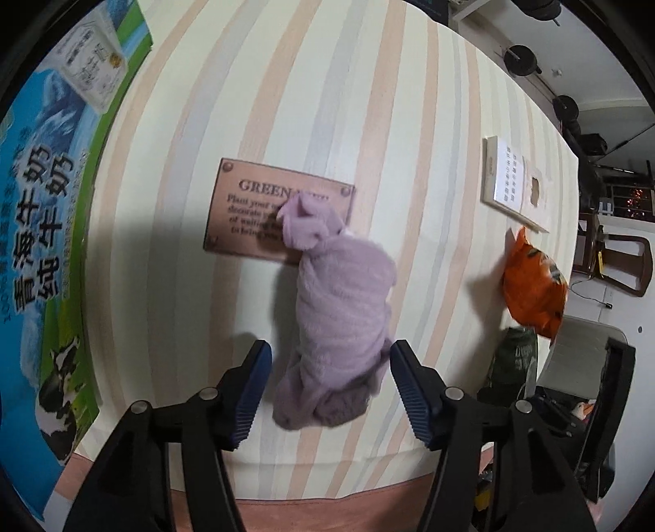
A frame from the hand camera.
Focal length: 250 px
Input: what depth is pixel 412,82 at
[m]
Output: 0.135
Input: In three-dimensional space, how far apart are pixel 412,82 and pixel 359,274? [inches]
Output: 5.9
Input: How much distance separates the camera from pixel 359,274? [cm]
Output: 11.0
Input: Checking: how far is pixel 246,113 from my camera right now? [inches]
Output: 4.5
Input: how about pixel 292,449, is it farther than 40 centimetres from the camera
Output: No
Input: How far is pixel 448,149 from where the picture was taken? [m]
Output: 0.153
